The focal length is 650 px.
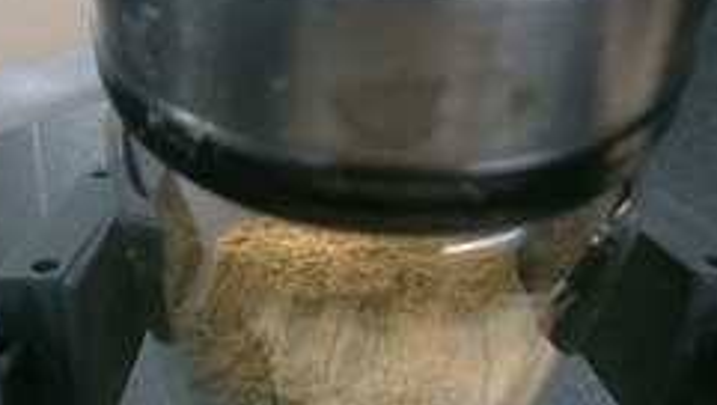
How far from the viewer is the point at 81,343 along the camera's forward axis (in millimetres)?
73

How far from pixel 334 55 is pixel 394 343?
32 millimetres

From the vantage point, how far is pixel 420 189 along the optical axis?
5.5 centimetres

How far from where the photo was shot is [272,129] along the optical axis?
0.053 m

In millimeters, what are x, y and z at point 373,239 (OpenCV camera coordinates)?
(1, 3, 59)

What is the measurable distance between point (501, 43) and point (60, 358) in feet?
0.192

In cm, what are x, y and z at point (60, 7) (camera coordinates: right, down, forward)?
(-65.9, -43.0, 134.7)

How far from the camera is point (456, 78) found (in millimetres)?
49

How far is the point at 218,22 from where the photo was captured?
0.048m

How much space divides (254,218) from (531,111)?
2.6 centimetres

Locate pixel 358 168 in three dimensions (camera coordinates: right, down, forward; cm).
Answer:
(0.0, -0.3, 5.4)

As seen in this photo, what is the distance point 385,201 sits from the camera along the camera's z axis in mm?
55

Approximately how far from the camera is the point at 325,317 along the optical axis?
0.065 meters

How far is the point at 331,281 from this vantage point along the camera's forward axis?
62mm

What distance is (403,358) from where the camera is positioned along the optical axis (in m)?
0.069

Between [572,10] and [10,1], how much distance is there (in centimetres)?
152.9

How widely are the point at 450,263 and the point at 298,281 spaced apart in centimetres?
1.4

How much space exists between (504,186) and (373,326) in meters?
0.020
